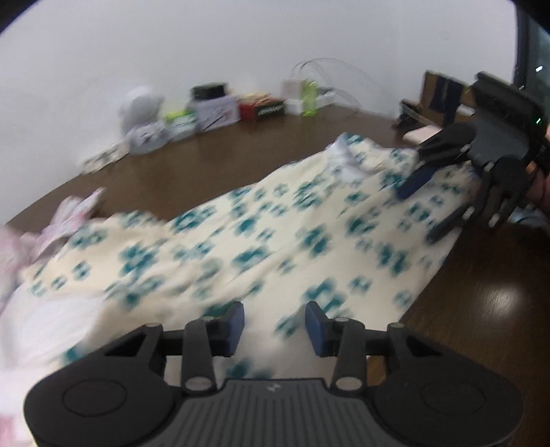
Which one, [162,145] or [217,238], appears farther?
[162,145]

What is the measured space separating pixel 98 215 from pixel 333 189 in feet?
0.925

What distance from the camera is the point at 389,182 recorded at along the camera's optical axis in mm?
261

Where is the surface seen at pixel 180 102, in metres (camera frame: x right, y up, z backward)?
(-0.215, 0.314, -0.473)

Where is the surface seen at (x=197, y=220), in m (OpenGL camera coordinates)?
(-0.076, 0.023, -0.232)

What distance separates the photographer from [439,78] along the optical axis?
0.689 meters

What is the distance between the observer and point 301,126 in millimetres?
468

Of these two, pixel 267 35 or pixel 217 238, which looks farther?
pixel 267 35

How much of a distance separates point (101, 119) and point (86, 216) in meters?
0.282

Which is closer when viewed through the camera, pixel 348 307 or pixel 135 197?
pixel 348 307

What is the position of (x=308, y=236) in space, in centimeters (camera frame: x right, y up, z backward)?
(2.5, 0.7, -21.1)

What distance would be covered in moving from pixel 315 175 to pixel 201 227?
0.139 m

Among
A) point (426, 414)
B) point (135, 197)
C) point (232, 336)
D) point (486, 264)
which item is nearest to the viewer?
point (426, 414)

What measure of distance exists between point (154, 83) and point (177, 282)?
1.558ft

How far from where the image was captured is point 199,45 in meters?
0.418

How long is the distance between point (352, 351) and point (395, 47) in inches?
48.31

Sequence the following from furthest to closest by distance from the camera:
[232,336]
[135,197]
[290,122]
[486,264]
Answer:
[290,122], [135,197], [486,264], [232,336]

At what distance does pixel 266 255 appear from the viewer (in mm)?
196

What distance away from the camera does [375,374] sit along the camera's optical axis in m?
0.124

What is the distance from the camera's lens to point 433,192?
0.247 meters

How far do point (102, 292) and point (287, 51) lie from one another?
700 millimetres

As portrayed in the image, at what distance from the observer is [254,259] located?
19.4cm

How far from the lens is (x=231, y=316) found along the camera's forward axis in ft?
0.370
